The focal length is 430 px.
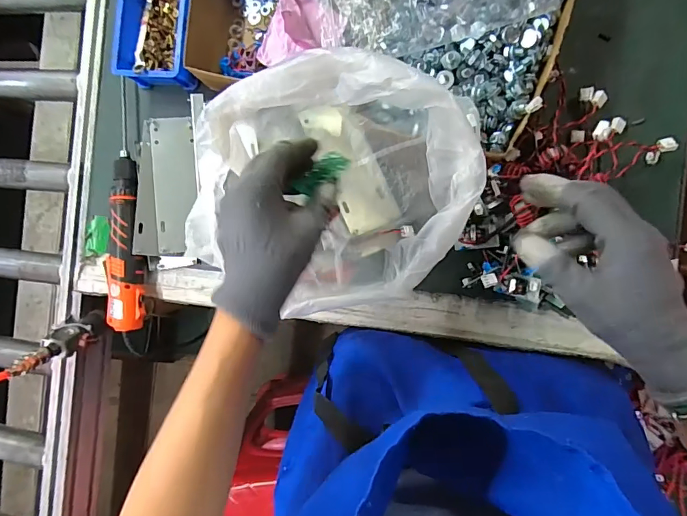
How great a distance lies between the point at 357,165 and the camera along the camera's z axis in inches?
19.67

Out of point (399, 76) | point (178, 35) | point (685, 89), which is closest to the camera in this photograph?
point (399, 76)

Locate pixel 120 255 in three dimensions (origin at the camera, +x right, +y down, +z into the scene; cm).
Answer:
(-29.6, -0.3, 56.6)

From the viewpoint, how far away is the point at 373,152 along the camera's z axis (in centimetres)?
49.6

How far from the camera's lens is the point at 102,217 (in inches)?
23.60

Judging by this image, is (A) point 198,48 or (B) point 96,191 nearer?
(A) point 198,48

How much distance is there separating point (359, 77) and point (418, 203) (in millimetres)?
170

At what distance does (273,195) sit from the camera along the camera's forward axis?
1.023ft

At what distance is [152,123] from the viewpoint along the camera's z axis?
56.2 cm

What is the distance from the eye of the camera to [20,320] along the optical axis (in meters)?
0.927

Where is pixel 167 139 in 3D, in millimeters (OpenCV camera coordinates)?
(-239, -161, 572)

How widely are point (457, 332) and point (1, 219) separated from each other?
6.006 feet

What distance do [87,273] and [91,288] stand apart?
2.2 centimetres

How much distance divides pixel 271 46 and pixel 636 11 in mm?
416

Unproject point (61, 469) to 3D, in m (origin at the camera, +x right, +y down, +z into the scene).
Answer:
(-0.429, 0.321, 0.658)

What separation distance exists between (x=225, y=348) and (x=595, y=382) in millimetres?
367

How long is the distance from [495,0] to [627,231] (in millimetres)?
298

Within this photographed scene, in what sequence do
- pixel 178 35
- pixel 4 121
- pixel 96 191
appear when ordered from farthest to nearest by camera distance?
pixel 4 121 → pixel 96 191 → pixel 178 35

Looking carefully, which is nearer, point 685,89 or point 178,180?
point 685,89

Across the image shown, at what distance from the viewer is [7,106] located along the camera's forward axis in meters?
1.539

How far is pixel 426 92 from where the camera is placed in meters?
0.360

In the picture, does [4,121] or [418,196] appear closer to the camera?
[418,196]

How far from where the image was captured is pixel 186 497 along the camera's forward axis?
0.296 m
